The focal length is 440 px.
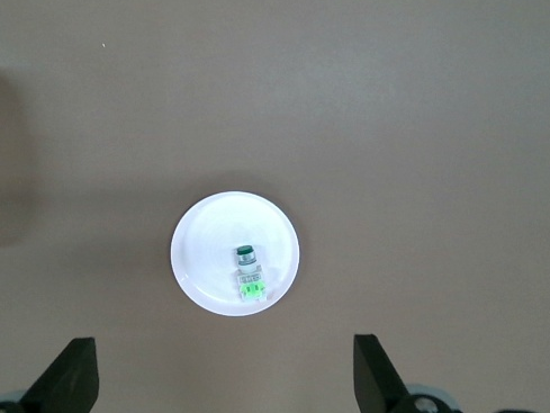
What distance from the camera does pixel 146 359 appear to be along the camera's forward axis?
2.203 ft

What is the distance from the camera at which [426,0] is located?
592mm

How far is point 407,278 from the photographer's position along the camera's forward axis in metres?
0.666

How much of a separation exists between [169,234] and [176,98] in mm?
197

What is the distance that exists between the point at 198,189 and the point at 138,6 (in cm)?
26.7

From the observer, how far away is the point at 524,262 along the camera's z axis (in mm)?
670

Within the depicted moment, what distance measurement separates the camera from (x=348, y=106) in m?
0.614

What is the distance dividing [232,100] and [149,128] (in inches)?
4.92

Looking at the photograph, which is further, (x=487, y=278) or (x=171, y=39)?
(x=487, y=278)

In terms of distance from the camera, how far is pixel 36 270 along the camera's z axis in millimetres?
637

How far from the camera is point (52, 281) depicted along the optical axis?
25.26 inches

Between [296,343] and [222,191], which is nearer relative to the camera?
[222,191]

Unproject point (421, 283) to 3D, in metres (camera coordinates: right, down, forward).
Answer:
(0.218, 0.114, 0.668)

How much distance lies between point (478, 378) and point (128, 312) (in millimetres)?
551

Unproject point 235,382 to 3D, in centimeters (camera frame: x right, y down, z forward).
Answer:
(-6.2, 27.2, 68.5)

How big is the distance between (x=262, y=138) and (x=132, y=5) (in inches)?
10.13

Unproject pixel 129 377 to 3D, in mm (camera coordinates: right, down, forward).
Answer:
(-226, 265, 676)

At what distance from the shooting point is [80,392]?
0.443ft

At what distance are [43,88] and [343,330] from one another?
0.565 metres

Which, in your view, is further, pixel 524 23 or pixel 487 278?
pixel 487 278

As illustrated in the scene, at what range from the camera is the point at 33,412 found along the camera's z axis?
112mm
